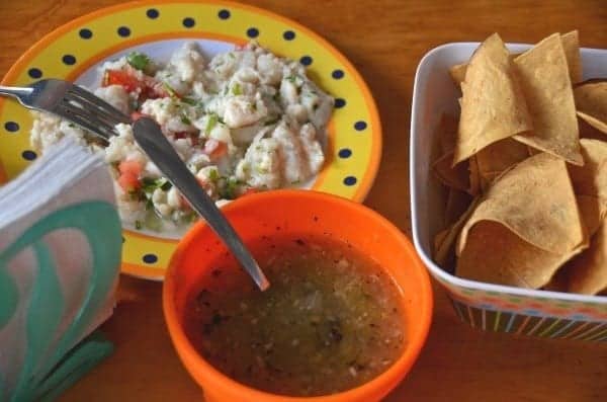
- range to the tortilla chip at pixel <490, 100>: 0.740 m.
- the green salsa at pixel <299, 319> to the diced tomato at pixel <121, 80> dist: 0.232 m.
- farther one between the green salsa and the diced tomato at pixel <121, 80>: The diced tomato.
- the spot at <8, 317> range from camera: 0.654 m.
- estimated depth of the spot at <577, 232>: 0.704 m.
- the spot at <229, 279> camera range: 0.725 m.
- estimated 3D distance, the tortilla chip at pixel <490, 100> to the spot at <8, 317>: 0.282 m.
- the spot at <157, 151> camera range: 0.727 m.
